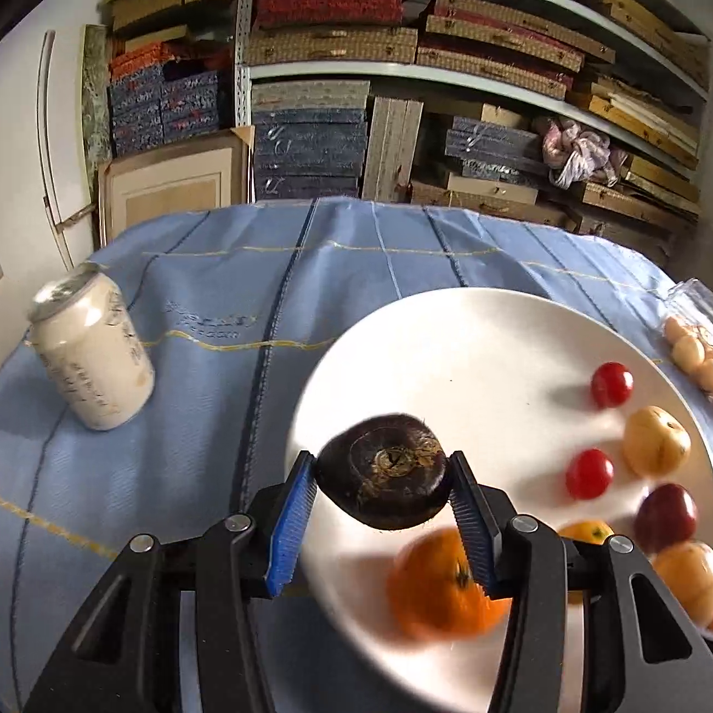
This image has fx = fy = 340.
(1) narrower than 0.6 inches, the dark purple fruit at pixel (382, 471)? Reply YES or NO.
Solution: NO
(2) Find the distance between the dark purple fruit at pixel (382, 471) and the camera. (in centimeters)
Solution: 10.6 centimeters
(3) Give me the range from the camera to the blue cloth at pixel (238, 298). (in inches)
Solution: 10.3 inches
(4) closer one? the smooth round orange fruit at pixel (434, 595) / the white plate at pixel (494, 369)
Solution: the smooth round orange fruit
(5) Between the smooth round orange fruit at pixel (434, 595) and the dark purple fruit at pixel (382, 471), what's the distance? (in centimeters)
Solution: 4.5 centimeters
